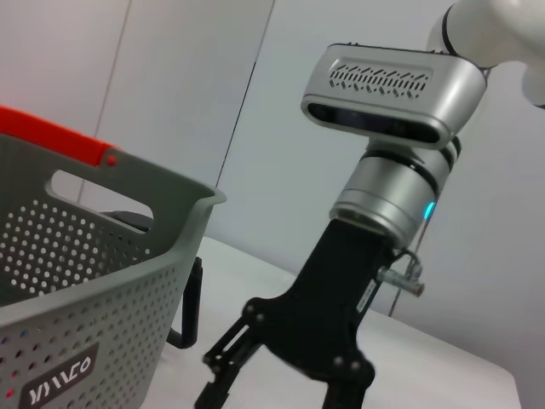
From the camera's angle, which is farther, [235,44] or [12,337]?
[235,44]

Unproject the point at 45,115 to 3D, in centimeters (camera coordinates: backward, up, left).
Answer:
(-56.3, 9.9, 23.8)

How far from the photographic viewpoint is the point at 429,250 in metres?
0.891

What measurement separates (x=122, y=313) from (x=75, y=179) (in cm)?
39.2

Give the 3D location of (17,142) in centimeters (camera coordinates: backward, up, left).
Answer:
(-47.3, 5.8, 22.5)

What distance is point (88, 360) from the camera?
0.291 metres

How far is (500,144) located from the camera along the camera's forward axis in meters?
0.847

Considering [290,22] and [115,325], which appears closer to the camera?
[115,325]

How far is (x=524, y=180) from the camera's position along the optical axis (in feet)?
2.752

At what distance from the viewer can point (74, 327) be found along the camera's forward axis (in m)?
0.263

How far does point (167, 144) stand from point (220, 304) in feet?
0.933

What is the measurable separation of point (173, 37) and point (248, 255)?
412mm

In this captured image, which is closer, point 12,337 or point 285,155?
point 12,337

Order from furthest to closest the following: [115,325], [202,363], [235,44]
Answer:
[235,44] → [202,363] → [115,325]

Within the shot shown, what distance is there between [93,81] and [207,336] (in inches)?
12.89

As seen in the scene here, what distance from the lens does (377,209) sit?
32.5 centimetres

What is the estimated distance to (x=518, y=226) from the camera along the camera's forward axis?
84.6 centimetres

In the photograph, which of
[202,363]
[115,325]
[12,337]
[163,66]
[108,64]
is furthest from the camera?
[163,66]

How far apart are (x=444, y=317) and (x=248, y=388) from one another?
493 mm

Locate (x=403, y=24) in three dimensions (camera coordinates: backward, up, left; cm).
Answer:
(-87.9, 30.8, -22.9)

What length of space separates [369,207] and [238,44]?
670mm

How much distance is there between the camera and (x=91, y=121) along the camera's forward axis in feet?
2.099

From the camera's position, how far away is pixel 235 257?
3.009 feet
